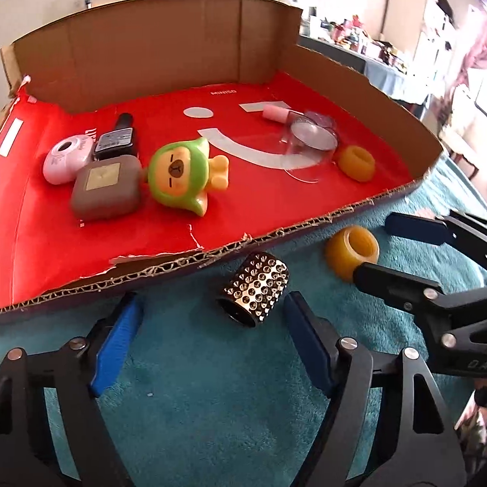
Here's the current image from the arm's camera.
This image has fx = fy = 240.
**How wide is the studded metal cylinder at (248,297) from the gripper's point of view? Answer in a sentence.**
The span of the studded metal cylinder at (248,297) from edge to edge is 2.4 centimetres.

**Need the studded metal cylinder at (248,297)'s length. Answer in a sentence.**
In the real world, the longest dimension of the studded metal cylinder at (248,297) is about 3.7 centimetres.

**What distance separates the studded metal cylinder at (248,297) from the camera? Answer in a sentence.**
Along the camera's viewing axis, the studded metal cylinder at (248,297) is 10.1 centimetres out.

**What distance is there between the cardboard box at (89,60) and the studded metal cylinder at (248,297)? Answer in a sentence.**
The cardboard box at (89,60) and the studded metal cylinder at (248,297) sit about 29.7 centimetres from each other.

